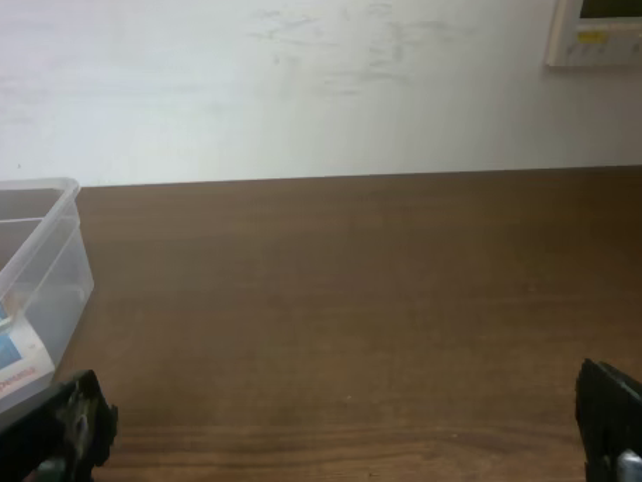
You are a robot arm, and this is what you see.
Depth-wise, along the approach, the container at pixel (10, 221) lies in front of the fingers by 27.8 centimeters.
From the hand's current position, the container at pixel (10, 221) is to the left.
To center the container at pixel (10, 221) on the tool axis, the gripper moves 26.5 centimeters left and 8.4 centimeters down.
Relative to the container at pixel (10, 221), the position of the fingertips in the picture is lower.
